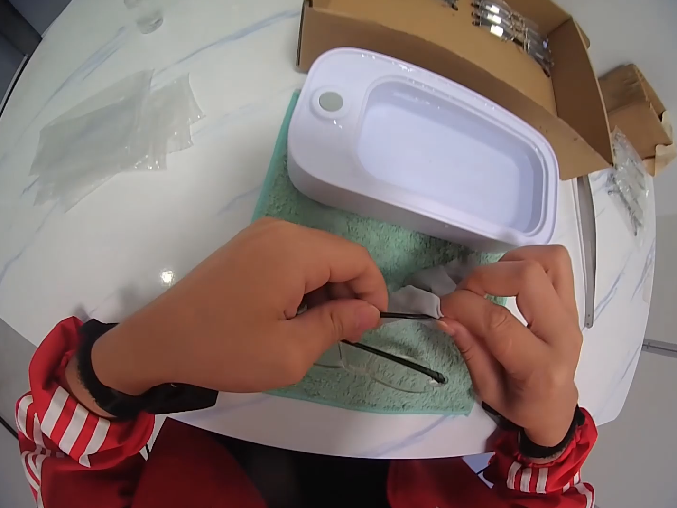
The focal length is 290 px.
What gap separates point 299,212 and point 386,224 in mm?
71

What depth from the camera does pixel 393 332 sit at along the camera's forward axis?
235 millimetres

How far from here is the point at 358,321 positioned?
15.3cm

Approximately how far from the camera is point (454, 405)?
242mm

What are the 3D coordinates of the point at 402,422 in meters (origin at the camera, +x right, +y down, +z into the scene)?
(0.060, 0.158, 0.236)

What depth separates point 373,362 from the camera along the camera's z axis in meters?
0.232

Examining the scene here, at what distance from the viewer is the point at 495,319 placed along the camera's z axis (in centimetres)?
13.3

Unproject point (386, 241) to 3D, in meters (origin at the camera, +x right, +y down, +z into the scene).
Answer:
(0.038, -0.010, 0.234)

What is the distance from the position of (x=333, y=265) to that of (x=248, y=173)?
12.8 cm

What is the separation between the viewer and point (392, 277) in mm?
233

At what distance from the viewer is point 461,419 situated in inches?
9.69

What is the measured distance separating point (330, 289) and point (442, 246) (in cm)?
12.2

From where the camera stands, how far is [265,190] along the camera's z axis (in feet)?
0.723

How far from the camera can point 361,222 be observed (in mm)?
231

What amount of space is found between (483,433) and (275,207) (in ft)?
1.046

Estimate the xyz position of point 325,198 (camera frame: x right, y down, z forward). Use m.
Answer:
(-0.010, -0.041, 0.214)

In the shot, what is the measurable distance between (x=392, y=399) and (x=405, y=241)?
139 millimetres

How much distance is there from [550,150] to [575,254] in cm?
18.2
